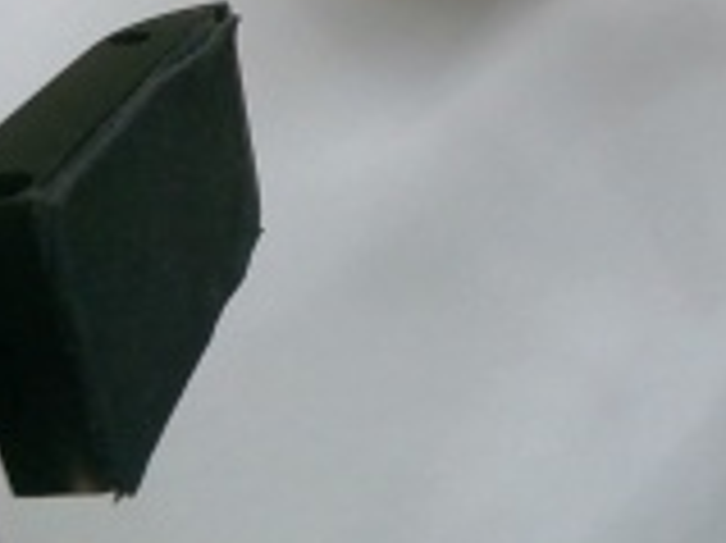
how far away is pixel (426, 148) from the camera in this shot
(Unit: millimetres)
254
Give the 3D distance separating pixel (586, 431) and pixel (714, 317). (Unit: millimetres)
45
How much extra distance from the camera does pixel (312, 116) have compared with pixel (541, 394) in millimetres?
36
